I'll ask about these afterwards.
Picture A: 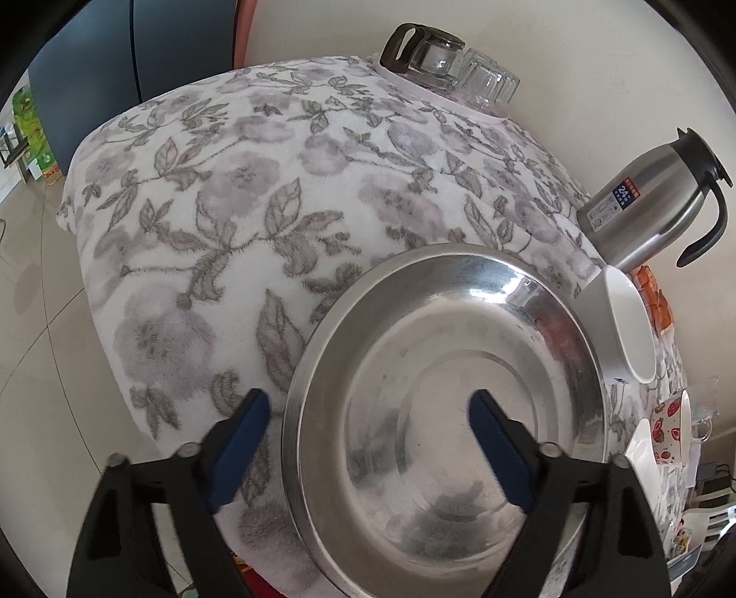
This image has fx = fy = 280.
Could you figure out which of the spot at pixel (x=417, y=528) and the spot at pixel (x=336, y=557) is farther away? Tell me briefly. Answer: That would be the spot at pixel (x=417, y=528).
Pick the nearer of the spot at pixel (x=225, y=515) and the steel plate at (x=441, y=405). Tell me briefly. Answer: It looks like the spot at pixel (x=225, y=515) is nearer.
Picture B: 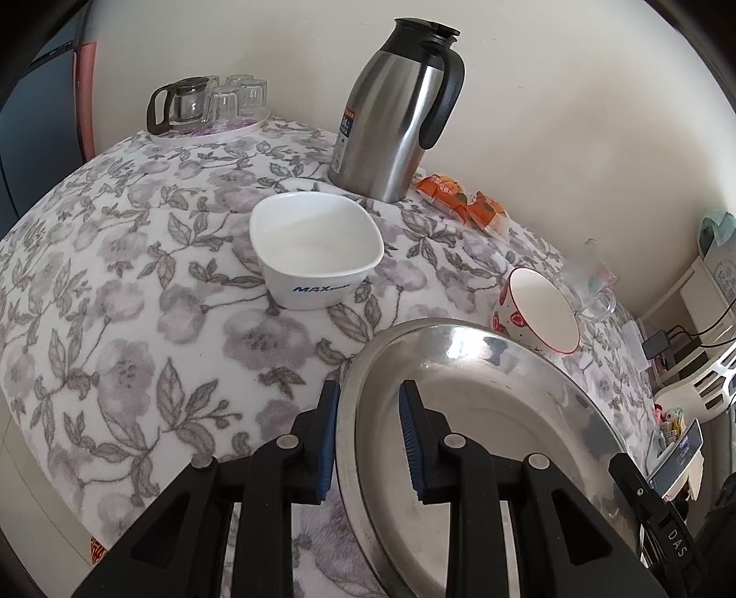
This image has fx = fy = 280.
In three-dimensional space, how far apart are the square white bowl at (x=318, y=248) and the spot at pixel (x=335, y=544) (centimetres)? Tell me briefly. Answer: About 27.0cm, straight-line.
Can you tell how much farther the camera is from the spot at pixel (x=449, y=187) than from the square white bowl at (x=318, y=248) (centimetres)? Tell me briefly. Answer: Roughly 10.6cm farther from the camera.
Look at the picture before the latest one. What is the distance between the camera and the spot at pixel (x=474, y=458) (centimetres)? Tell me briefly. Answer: Around 15.0cm.
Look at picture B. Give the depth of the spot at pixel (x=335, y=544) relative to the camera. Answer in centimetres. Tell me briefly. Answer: That's 14.6cm.
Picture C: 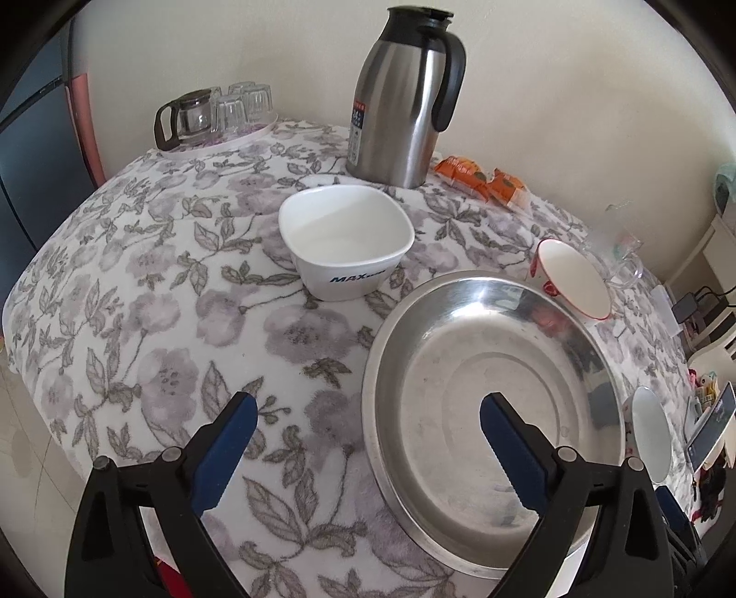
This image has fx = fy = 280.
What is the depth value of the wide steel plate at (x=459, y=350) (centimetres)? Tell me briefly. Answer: Close to 21.2cm.
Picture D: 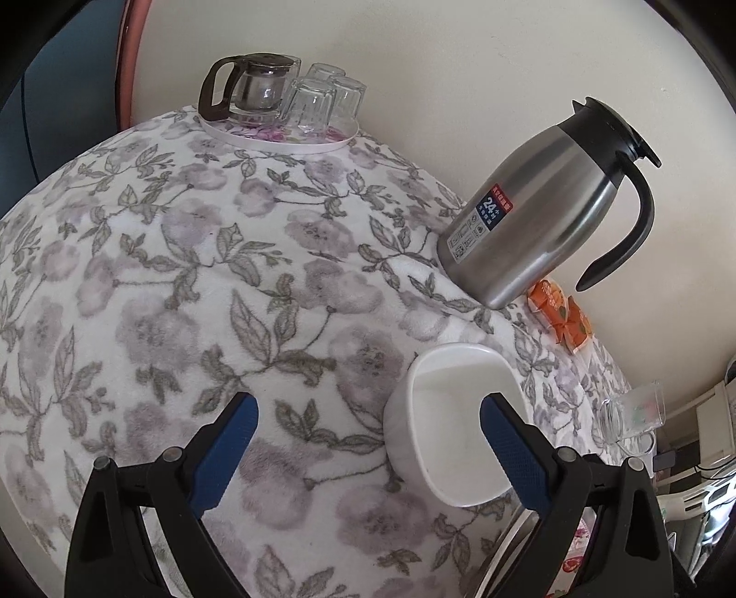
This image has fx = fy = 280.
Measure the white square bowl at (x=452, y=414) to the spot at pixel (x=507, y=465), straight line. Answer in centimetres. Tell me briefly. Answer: Close to 14.9cm.
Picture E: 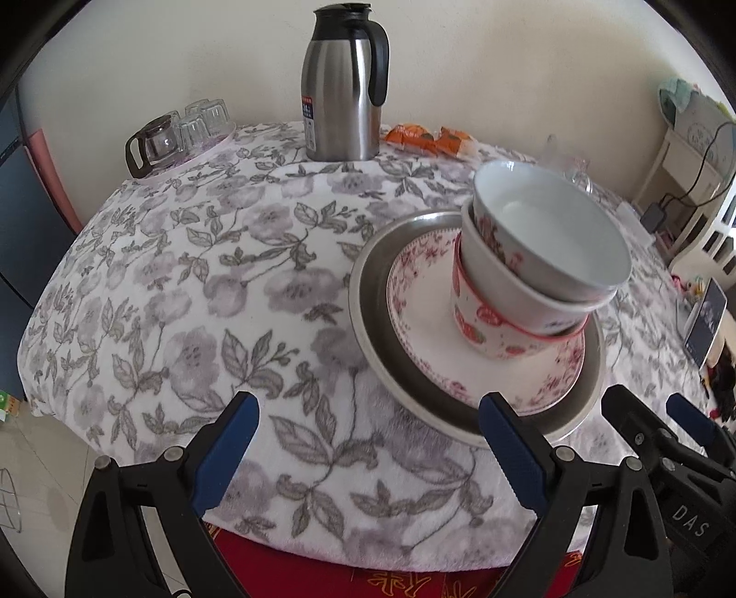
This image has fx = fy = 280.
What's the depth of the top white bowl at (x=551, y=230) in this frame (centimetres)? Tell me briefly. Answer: That's 15.8cm.
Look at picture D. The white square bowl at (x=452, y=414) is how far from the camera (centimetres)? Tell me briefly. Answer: The white square bowl at (x=452, y=414) sits about 22.6cm away.
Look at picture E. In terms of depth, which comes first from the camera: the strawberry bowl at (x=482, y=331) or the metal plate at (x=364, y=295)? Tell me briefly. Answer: The strawberry bowl, I think.
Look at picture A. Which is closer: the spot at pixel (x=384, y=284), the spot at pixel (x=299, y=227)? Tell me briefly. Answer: The spot at pixel (x=384, y=284) is in front.
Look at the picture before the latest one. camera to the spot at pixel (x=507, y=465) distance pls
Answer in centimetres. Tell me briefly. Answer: The camera is 8.3cm from the spot at pixel (x=507, y=465).
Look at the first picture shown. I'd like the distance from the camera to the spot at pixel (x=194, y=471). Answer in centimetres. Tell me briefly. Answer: The spot at pixel (x=194, y=471) sits about 6.0cm away.
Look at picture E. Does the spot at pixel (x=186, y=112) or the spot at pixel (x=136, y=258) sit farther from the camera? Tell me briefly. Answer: I'd go with the spot at pixel (x=186, y=112).
